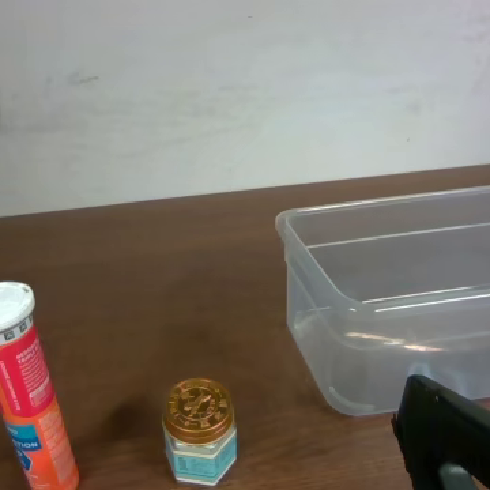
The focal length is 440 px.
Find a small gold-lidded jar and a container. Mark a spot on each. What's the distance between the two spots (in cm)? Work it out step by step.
Small gold-lidded jar: at (198, 410), depth: about 24.2 cm
Container: at (474, 313), depth: about 25.9 cm
Offset across the image: about 17.1 cm
Depth offset = 25.9 - 24.2 = 1.7 cm
Total distance = sqrt(offset across the image^2 + depth offset^2) = sqrt(17.1^2 + 1.7^2) = 17.2 cm
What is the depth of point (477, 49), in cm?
58.9
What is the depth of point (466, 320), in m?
0.262
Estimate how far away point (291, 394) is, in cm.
31.4
